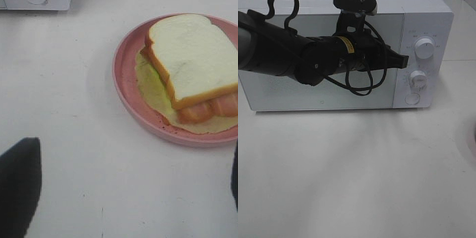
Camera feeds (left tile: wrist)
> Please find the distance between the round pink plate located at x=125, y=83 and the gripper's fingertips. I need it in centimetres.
roughly 32.1 centimetres
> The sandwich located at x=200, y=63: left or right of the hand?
right
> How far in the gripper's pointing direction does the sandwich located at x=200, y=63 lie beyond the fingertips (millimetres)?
roughly 285 millimetres
